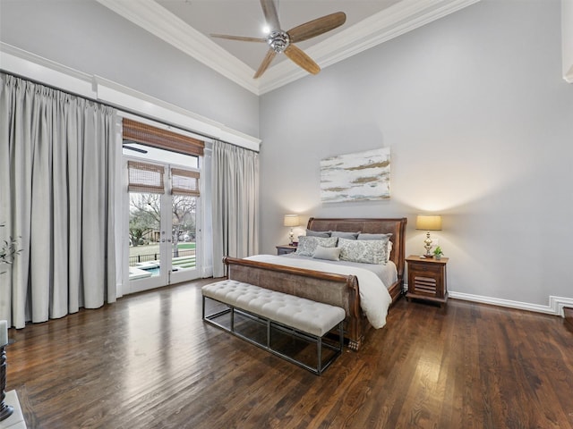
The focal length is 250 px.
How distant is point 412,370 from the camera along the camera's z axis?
2057 millimetres

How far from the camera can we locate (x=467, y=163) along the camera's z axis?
367 centimetres

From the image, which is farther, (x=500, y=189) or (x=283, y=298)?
(x=500, y=189)

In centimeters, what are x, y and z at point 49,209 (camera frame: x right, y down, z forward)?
(-298, -6, 310)

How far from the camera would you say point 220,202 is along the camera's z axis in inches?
206

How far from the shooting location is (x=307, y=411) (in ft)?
5.35

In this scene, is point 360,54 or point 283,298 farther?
point 360,54

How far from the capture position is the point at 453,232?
379 centimetres

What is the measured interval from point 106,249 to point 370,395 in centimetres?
385

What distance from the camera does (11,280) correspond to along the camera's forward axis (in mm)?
2838

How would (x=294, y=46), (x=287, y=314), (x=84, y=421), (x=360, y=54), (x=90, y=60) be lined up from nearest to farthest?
(x=84, y=421), (x=287, y=314), (x=294, y=46), (x=90, y=60), (x=360, y=54)

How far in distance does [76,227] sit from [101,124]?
59.6 inches

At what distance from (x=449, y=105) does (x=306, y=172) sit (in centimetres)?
273

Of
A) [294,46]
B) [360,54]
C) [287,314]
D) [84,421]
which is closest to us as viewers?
[84,421]

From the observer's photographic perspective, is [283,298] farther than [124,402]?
Yes

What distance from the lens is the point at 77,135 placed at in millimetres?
3352

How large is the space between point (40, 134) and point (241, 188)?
3.34m

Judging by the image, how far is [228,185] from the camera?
541 centimetres

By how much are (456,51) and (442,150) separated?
1510 millimetres

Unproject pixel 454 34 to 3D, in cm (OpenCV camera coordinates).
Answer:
(258, -277, 379)

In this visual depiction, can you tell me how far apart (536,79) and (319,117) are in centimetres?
327

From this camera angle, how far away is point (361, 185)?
15.1 feet

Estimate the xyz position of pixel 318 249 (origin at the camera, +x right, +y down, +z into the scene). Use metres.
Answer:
(0.50, 0.55, 3.85)
